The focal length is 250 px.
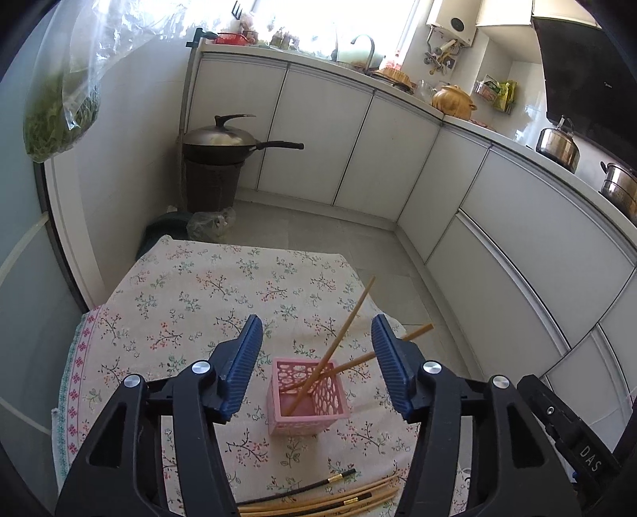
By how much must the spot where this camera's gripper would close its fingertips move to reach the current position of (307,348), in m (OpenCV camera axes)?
(-0.017, 0.111, 0.256)

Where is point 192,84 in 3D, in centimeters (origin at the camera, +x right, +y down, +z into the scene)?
(-54.9, -76.9, 76.0)

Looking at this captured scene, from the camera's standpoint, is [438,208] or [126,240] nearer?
[126,240]

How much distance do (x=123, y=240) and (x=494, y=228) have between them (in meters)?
1.257

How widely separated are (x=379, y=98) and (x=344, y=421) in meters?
1.184

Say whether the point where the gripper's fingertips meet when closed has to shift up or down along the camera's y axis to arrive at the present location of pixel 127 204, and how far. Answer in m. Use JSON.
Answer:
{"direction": "up", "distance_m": 0.207}

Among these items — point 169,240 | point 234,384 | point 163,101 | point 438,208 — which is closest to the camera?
point 234,384

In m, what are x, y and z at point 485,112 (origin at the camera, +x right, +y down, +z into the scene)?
(1.110, -0.977, 1.120)

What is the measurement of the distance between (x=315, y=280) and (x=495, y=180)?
77.1 cm

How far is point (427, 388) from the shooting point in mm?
70

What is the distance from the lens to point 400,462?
254 millimetres

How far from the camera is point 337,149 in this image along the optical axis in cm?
107.6

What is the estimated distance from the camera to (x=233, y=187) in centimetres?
92.9

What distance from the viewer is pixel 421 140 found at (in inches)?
41.94

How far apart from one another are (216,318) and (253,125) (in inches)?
36.04

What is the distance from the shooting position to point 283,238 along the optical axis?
42.65 inches

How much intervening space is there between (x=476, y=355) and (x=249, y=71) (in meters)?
1.433

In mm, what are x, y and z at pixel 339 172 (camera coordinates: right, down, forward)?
(101, -434, 1156)

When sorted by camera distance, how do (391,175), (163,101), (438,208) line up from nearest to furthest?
(163,101)
(438,208)
(391,175)

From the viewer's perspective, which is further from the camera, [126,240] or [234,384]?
[126,240]

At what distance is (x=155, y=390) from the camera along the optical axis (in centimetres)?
6.6

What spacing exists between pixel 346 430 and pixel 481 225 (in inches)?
33.03

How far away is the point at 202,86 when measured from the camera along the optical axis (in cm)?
78.2

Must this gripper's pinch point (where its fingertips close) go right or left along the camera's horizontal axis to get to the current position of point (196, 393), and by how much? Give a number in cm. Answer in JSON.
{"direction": "left", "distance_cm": 3.9}

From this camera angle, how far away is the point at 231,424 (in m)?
0.251

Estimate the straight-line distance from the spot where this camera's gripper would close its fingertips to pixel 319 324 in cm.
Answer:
30.0
